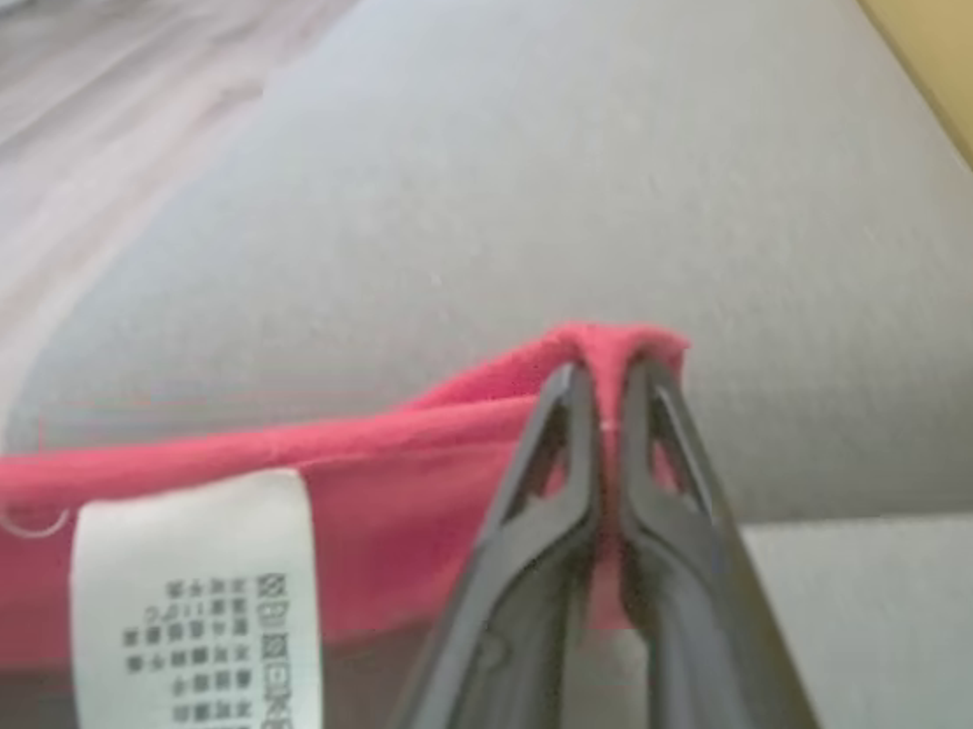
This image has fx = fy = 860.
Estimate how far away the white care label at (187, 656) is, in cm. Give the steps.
Real span ≈ 2.6 cm
Edge pixels: (71, 669), (322, 642)
Apparent span = √((322 − 71)² + (669 − 642)²) = 252 px
Depth = focal length × real span ÷ apparent span = 860 × 2.6 ÷ 252 = 8.9 cm
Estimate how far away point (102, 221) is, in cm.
136.7
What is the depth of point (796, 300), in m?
0.400
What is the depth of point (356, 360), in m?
0.407
